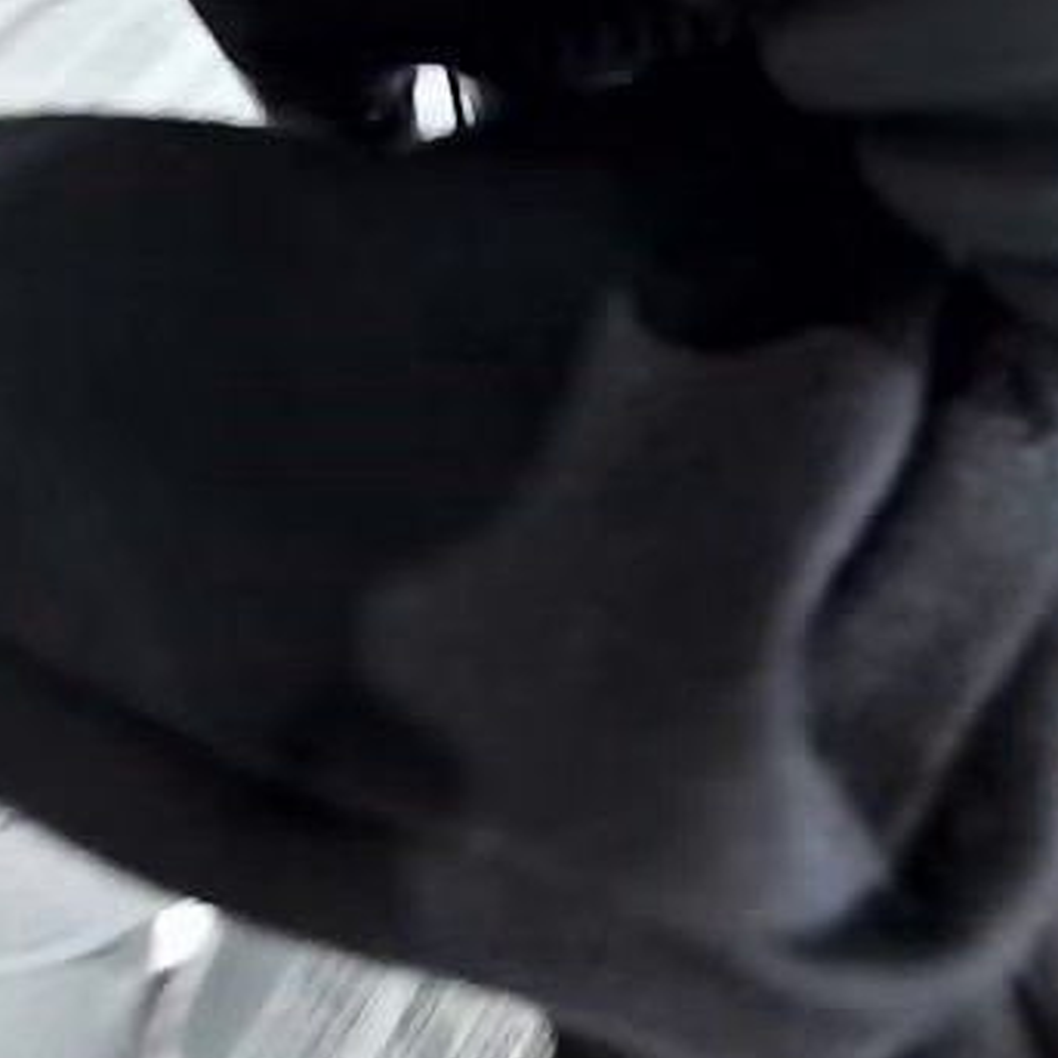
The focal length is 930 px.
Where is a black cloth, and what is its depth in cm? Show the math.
Position in the image: (516, 566)
Endpoints: (445, 966), (880, 220)
Size in pixels = sqrt((880 - 445)^2 + (966 - 220)^2) = 864 px
True size: about 6.5 cm
Depth = focal length * true size / size in pixels = 930 * 6.5 / 864 = 7.0 cm
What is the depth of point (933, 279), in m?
0.071
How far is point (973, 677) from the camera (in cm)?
6.8
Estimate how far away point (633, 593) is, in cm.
6.7
